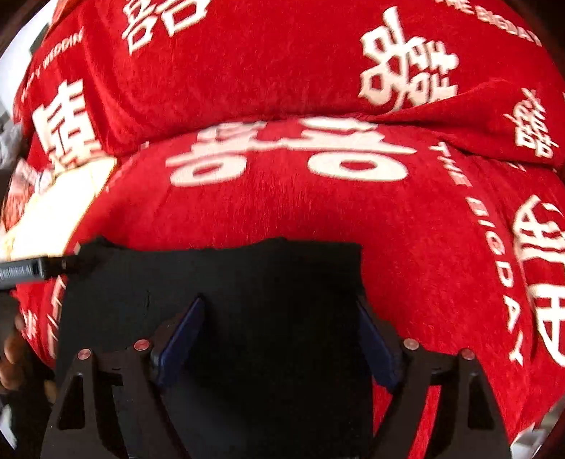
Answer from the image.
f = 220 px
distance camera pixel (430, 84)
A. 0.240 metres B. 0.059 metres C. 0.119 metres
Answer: A
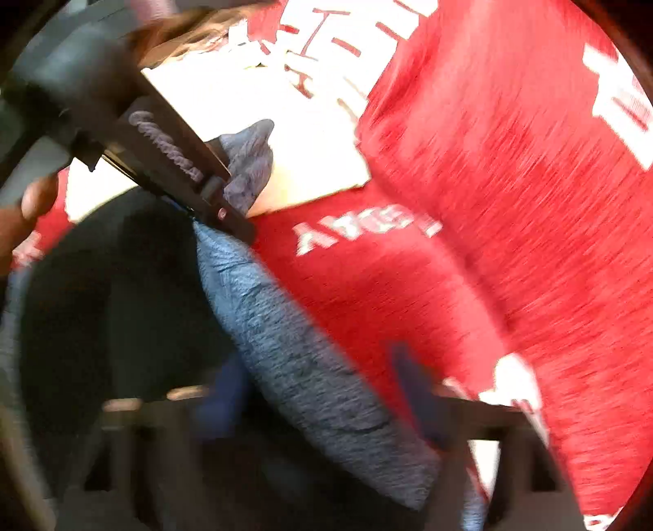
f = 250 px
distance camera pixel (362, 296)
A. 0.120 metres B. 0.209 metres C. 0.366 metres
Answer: B
